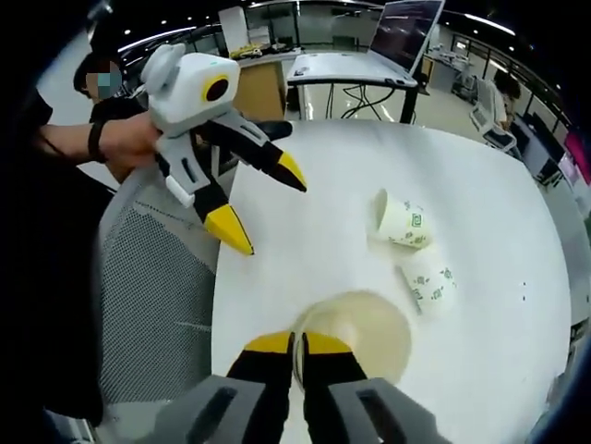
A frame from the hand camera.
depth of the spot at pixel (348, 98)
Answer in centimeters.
183.9
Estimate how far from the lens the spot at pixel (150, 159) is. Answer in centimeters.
16.8
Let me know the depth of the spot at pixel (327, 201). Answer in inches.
12.3
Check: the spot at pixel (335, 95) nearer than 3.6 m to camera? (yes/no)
Yes.
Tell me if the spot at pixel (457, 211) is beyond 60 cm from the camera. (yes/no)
No.
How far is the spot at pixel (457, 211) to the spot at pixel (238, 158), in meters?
0.391
